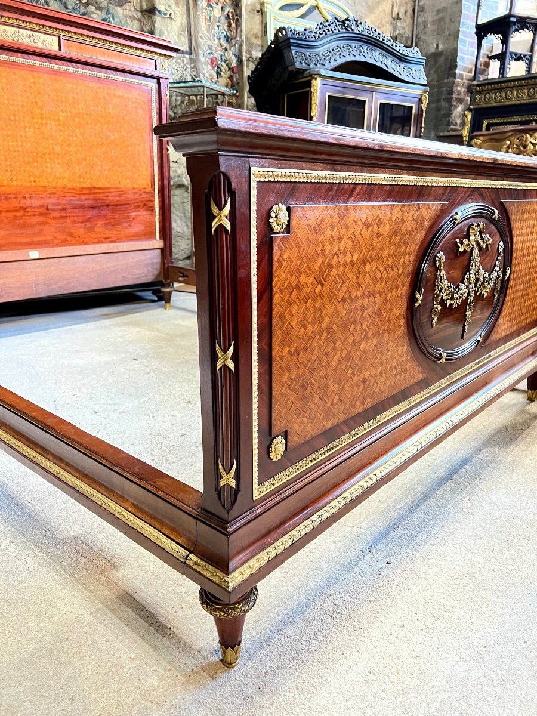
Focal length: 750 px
[request] between the cube marquetry panel at column 342, row 311 and the fluted corner post at column 222, row 335 which is further from camera
[reply] The cube marquetry panel.
[request] What's the as-the-crow-flies distance from the antique display cabinet at column 343, row 79 to the turned wooden leg at column 229, row 622? A rough figure will do.
[reply] 410 cm.
[request] Tell me: the antique display cabinet at column 343, row 79 or the turned wooden leg at column 229, row 622, which is nearer the camera?
[reply] The turned wooden leg.
[request] The length of the fluted corner post at column 222, row 335 is what? A rough figure will do.
[reply] 52 cm.
